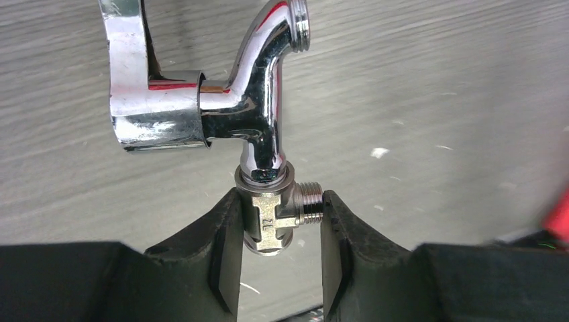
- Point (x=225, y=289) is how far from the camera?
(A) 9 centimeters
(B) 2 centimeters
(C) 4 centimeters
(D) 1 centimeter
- (A) 9 centimeters
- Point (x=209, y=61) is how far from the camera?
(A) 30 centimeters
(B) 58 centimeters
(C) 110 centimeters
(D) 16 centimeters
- (D) 16 centimeters
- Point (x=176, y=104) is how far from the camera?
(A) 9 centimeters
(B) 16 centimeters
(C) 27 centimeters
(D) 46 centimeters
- (A) 9 centimeters
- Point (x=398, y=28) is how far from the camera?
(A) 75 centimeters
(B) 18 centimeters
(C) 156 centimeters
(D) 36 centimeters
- (B) 18 centimeters
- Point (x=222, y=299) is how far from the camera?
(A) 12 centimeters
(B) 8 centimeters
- (B) 8 centimeters
